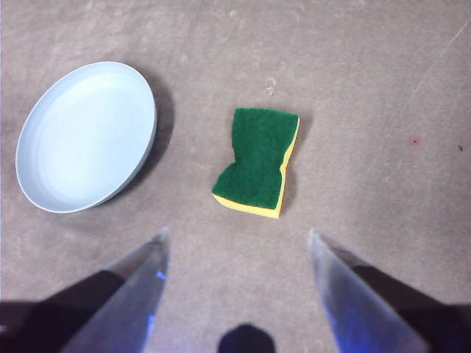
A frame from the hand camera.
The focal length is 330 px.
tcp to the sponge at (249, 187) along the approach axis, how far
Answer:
17.0 centimetres
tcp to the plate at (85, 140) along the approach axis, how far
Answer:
29.7 centimetres
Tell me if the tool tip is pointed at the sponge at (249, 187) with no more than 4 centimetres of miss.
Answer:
No
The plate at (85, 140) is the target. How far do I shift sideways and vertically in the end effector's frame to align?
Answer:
19.7 centimetres left, then 3.9 centimetres down
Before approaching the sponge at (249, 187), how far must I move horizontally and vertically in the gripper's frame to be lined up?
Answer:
0.8 centimetres right, then 5.0 centimetres down
